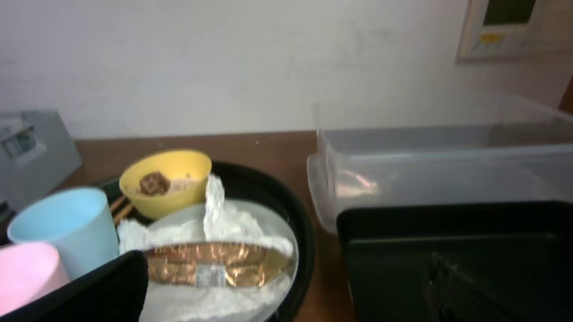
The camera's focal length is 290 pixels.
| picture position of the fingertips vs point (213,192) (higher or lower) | lower |
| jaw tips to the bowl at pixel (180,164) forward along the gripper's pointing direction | 0.333 m |
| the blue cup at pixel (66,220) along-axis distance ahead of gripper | 0.175 m |
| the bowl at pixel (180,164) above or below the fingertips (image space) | above |
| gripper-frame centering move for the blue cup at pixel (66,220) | 0.229 m to the left, 0.111 m down |
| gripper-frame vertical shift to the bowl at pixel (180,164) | 0.121 m down |
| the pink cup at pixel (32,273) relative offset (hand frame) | 0.199 m to the left, 0.105 m down, 0.097 m forward |
